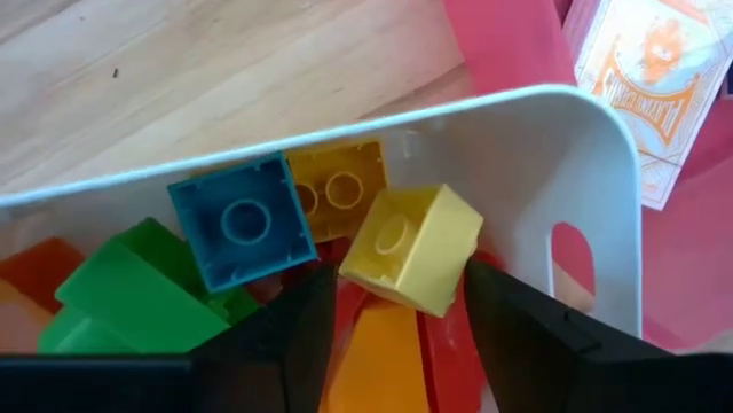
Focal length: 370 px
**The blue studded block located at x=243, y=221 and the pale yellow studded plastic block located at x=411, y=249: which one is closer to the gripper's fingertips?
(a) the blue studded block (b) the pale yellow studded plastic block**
b

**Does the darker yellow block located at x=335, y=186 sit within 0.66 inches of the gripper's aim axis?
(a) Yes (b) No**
b

